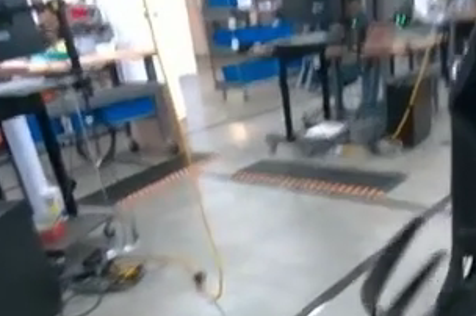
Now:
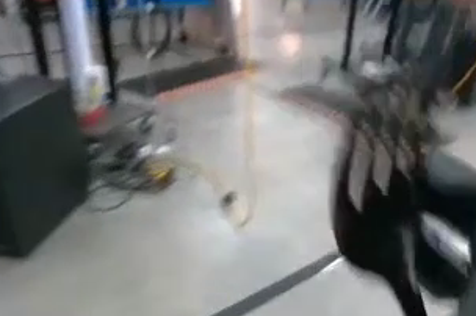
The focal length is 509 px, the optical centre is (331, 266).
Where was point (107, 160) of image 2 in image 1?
[75, 270]
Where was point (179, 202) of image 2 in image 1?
[151, 293]
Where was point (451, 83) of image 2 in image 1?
[392, 129]
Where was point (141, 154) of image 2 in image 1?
[108, 257]
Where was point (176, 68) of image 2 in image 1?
[130, 176]
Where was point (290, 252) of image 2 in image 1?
[268, 313]
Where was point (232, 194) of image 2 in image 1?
[201, 274]
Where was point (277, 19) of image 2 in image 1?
[221, 113]
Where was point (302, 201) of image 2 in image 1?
[272, 263]
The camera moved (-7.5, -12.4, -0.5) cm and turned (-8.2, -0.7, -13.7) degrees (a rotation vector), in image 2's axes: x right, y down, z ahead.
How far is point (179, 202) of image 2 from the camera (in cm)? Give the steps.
Match in image 1: (151, 293)
Lens distortion: small
With the camera's turn undone = (151, 293) rotated by (8.2, 0.7, 13.7) degrees = (164, 178)
Disparity in y = 178 - 202 = -24 px
Pixels from centre = 178 - 266 = -88 px
Depth = (focal length * move down - pixels from centre * move ahead) / disparity = (509 * (-12.4) - (-88) * (-0.5)) / (-24) = (-6311.6 - 44) / (-24) = -6355.6 / (-24) = 264.8 cm
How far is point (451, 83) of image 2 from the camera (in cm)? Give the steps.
Match in image 1: (392, 129)
Lens distortion: small
With the camera's turn undone = (392, 129) rotated by (8.2, 0.7, 13.7) degrees = (443, 68)
Disparity in y = 68 - 83 = -15 px
Pixels from centre = 68 - 266 = -198 px
Depth = (focal length * move down - pixels from centre * move ahead) / disparity = (509 * (-12.4) - (-198) * (-0.5)) / (-15) = (-6311.6 - 99) / (-15) = -6410.6 / (-15) = 427.4 cm
